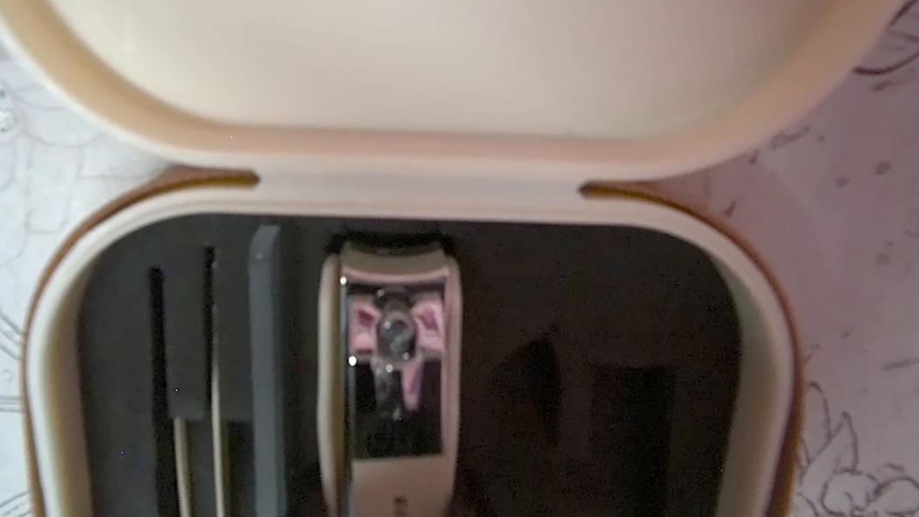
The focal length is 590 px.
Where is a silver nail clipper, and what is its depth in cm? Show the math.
Pixel: (390, 295)
Edges: (323, 475), (452, 478)
Size in the image = sqrt((452 - 323)^2 + (478 - 475)^2) = 129 px
Real size ≈ 1.9 cm
Depth = focal length * real size / size in the image = 590 * 1.9 / 129 = 8.7 cm
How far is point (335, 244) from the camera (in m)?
0.088
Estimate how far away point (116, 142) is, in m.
0.093
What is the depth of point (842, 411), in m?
0.104
